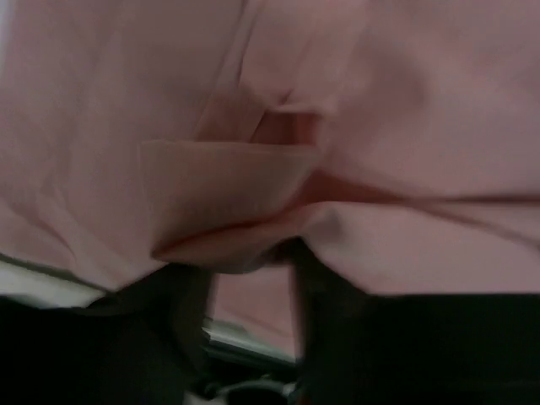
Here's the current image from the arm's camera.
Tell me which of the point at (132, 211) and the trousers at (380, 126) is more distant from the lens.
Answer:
the point at (132, 211)
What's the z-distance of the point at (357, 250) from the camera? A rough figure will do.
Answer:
18cm
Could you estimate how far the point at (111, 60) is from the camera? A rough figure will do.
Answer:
15cm
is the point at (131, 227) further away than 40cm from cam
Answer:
no
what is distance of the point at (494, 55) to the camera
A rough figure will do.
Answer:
14cm
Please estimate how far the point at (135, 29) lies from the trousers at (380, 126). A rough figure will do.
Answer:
12cm
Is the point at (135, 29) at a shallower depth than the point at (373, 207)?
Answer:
yes
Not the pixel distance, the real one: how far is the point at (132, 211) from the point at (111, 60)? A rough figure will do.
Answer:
9cm
